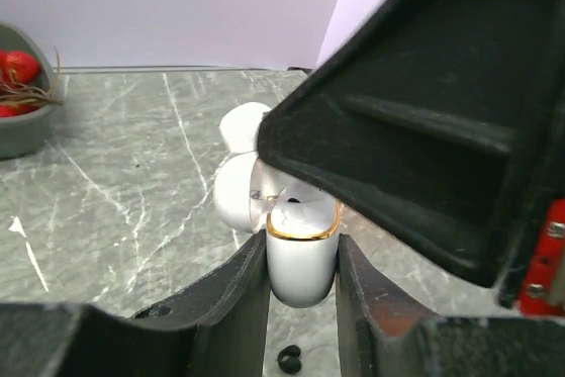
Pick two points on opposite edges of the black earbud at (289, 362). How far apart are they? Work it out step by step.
Real size: about 2.5 cm
Endpoints: (288, 346), (290, 374)
Size in the image = sqrt((290 - 288)^2 + (374 - 346)^2) = 28 px
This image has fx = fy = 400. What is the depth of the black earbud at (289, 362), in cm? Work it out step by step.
Depth = focal length * real size / size in the image = 400 * 2.5 / 28 = 35.7 cm
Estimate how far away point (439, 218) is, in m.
0.085
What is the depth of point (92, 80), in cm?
60.7
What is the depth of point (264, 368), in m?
0.357
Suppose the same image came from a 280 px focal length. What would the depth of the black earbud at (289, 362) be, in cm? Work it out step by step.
Depth = focal length * real size / size in the image = 280 * 2.5 / 28 = 25.0 cm
